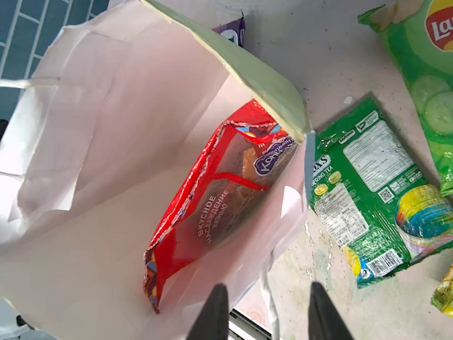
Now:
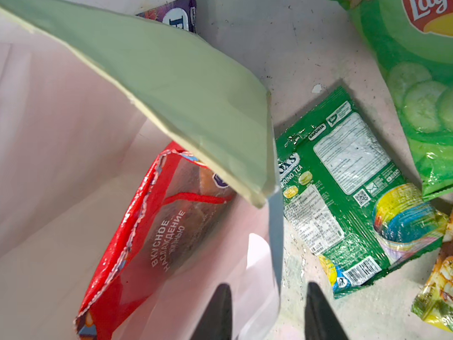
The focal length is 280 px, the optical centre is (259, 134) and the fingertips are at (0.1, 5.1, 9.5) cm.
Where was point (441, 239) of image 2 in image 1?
out of view
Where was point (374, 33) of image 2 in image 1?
[400, 51]
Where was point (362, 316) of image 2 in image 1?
[384, 309]
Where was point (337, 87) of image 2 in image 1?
[366, 99]
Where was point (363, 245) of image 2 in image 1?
[386, 238]
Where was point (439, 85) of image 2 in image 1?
out of view
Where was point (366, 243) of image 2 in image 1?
[389, 236]
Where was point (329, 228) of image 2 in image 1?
[355, 222]
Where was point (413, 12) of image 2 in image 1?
[434, 34]
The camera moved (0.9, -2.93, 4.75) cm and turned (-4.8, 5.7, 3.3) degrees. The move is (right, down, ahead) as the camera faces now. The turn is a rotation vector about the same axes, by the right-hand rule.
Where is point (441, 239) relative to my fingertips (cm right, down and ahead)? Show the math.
Same point in image 1: out of view, so can't triangulate
Depth by eye ≈ 26.3 cm
Right of the camera ≈ 17.1 cm
Down from the camera ≈ 9.1 cm
Offset = (right, down, depth) - fingertips = (17.1, 9.1, 26.3) - (0.1, 5.1, 9.5) = (17.0, 4.0, 16.8) cm
Between the fingers? no
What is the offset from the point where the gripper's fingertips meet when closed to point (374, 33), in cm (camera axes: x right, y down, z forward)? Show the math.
Same point in image 1: (400, 51)
Lens distortion: small
Corrected for the turn = (400, 51) rotated by (4.8, -5.7, -3.3) degrees = (365, 22)
Shift in y = 22 - 33 = -11 px
Pixels from centre = 22 - 134 = -112 px
Depth = (focal length * move down - pixels from centre * move ahead) / shift = (280 * (-2.93) - (-112) * 4.75) / (-11) = (-820.4 - (-532)) / (-11) = -288.4 / (-11) = 26.2 cm
Right of the camera ≈ 10.7 cm
Down from the camera ≈ -8.8 cm
Offset = (right, down, depth) - fingertips = (10.7, -8.8, 26.2) - (0.1, 5.1, 9.5) = (10.6, -13.9, 16.7) cm
Between the fingers? no
